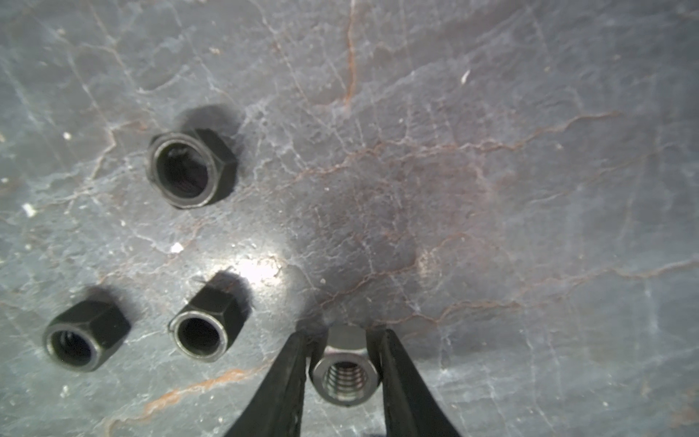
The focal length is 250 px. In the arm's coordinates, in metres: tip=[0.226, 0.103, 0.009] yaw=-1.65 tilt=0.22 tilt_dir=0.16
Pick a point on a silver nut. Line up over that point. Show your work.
Silver nut: at (346, 374)
Going straight down, the gripper lands at: (340, 349)
Error right in the image: about 0.003 m
Error up in the image: about -0.010 m
Image right, in the arm's axes = (cos(yaw), sin(yaw)) = (cos(-1.65), sin(-1.65)) = (-0.079, -0.997)
Image up, in the arm's axes = (-sin(yaw), cos(yaw)) = (0.997, -0.079)
Move = error right * image right + error up * image up = 0.003 * (-0.079, -0.997) + (-0.010) * (0.997, -0.079) = (-0.010, -0.002) m
Goal = tip + move = (0.226, 0.103) + (-0.010, -0.002) = (0.216, 0.101) m
Distance to move = sqrt((-0.010)^2 + (-0.002)^2) = 0.010 m
Lined up before the move (within 0.02 m)? 0.010 < 0.02, so yes
